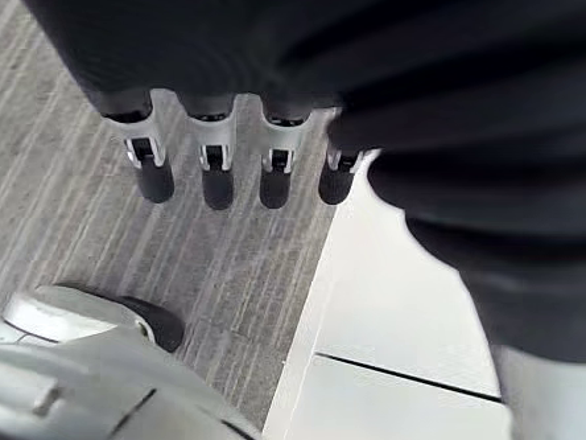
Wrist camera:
<question>depth of the surface at (310, 423)
I need it in centimeters. Digits only.</question>
<answer>45.8</answer>
<question>depth of the surface at (520, 379)
I need it in centimeters. Digits only.</question>
<answer>7.1</answer>
<question>depth of the surface at (227, 349)
I need it in centimeters. Digits only.</question>
<answer>58.2</answer>
